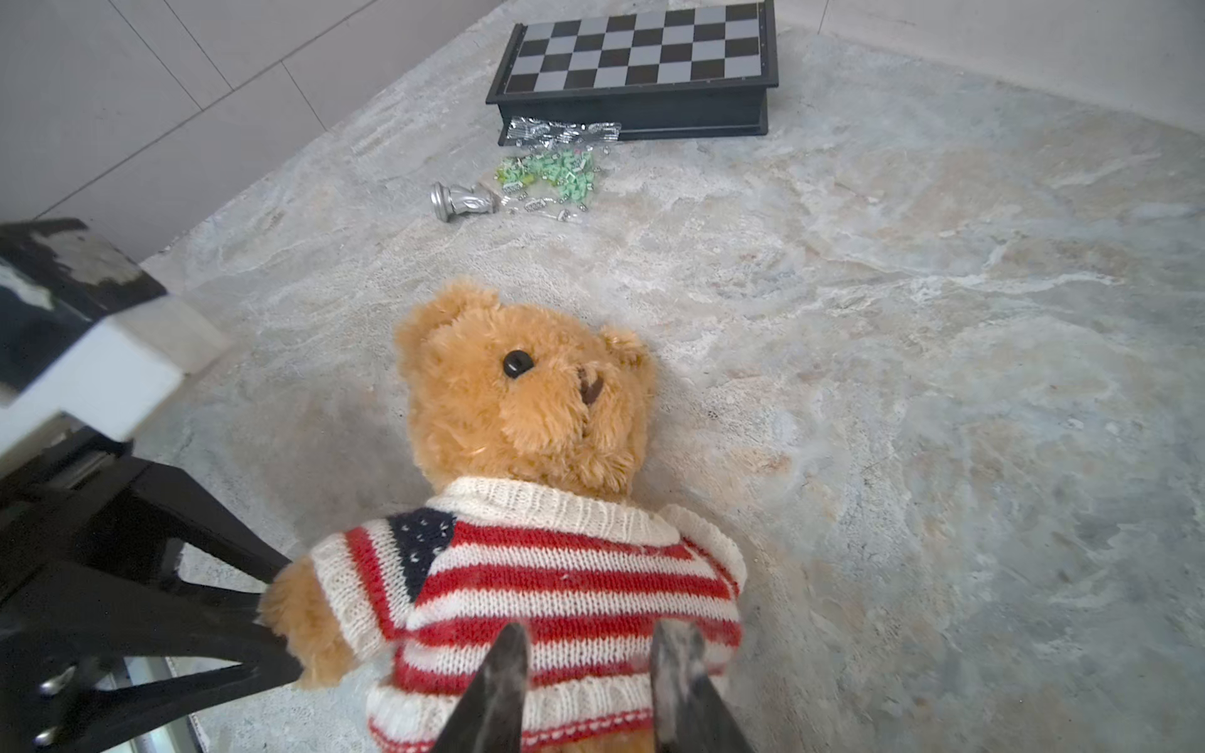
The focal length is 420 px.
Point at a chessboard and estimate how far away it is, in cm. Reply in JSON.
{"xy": [637, 69], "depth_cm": 37.2}
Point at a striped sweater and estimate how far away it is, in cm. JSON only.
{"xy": [567, 563], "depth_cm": 15.8}
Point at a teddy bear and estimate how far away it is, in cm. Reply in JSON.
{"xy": [533, 544], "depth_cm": 16.0}
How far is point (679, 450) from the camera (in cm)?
26.0
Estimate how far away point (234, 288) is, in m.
0.385
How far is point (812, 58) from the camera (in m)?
0.405
